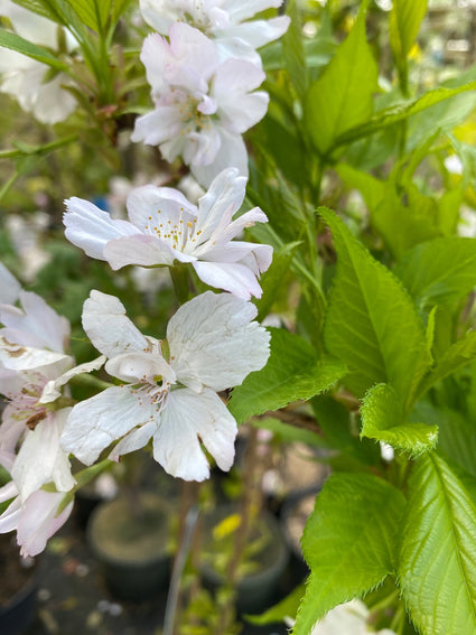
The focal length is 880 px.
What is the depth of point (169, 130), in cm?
21.2
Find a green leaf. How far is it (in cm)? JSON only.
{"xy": [372, 320], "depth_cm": 19.2}
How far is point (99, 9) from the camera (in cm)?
20.6
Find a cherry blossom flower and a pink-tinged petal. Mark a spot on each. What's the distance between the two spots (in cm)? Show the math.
Cherry blossom flower: at (168, 382), depth ~ 17.4 cm
Pink-tinged petal: at (216, 342), depth ~ 16.9 cm
Gap in the image plane ~ 1.3 cm
Depth gap = 17.4 - 16.9 = 0.5 cm
Distance = sqrt(gap in the image plane**2 + depth gap**2) = sqrt(1.3**2 + 0.5**2) = 1.4 cm
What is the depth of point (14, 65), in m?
0.243
